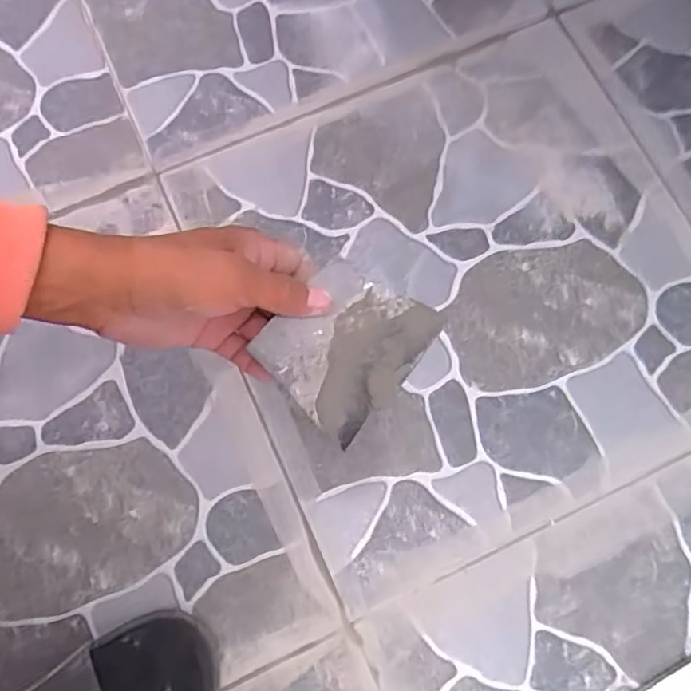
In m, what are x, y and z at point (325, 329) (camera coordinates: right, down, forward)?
(-0.011, -0.009, 0.353)

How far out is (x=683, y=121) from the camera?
0.542 meters

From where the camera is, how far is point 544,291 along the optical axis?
1.639 ft

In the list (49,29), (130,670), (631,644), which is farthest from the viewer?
(49,29)

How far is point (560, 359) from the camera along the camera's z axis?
0.485m

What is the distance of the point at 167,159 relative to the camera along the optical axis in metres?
0.526

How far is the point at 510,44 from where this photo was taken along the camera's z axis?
0.560m

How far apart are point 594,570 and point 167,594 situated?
0.311 metres

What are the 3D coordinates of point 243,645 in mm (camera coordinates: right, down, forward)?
(-72, 214, 436)

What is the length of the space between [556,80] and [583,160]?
80 mm

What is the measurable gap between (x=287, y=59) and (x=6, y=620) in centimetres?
50.7

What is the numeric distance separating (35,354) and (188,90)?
0.858 ft

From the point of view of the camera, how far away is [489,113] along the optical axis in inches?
21.17

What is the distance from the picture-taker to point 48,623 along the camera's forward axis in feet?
1.433

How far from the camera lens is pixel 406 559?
17.67 inches

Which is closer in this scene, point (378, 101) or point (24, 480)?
point (24, 480)

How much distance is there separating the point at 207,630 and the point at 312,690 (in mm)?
84

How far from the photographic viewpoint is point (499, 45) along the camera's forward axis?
560mm

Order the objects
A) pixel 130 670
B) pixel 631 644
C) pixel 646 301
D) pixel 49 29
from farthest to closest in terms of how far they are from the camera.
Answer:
pixel 49 29, pixel 646 301, pixel 631 644, pixel 130 670

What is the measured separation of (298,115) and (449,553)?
1.265 ft

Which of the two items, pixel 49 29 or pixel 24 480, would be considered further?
pixel 49 29

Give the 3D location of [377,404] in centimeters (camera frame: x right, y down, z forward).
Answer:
(1.8, 3.3, 34.8)

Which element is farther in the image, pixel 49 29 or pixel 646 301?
pixel 49 29
